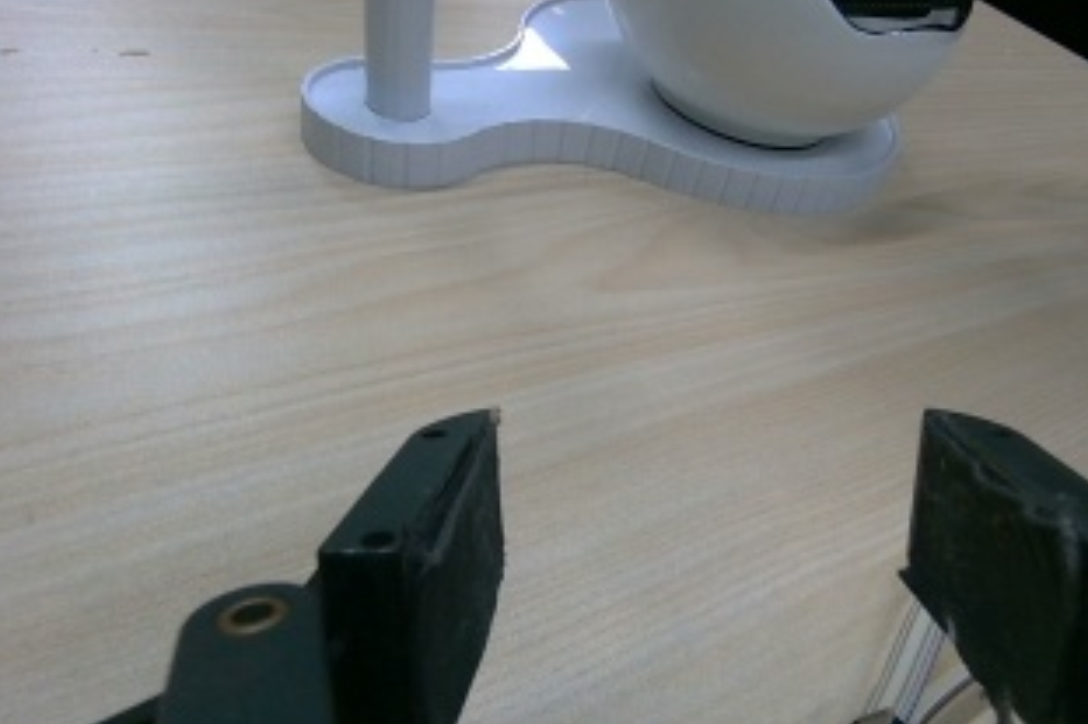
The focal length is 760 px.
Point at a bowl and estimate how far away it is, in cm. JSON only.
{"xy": [781, 43], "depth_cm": 23.5}
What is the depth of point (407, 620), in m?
0.07
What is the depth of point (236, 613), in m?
0.07
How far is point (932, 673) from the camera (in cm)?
15.9
